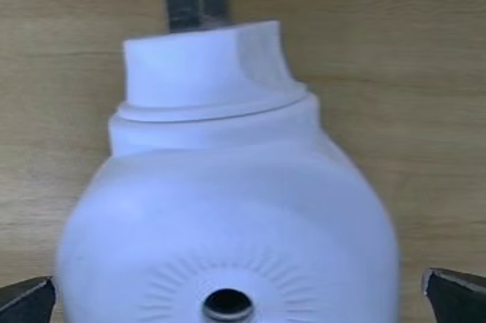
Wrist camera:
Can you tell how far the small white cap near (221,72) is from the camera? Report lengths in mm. About 80mm
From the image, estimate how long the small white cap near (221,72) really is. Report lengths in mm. About 25mm
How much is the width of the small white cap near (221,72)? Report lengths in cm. About 1.3cm
